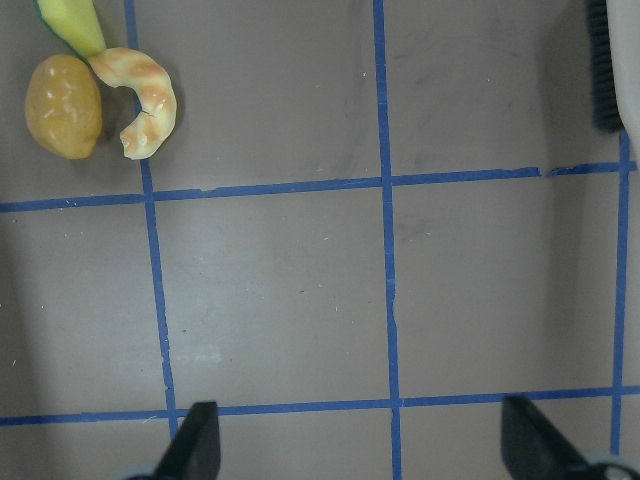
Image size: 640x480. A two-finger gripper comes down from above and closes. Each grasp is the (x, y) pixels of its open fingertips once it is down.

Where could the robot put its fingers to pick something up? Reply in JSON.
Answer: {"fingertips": [[24, 100], [115, 102]]}

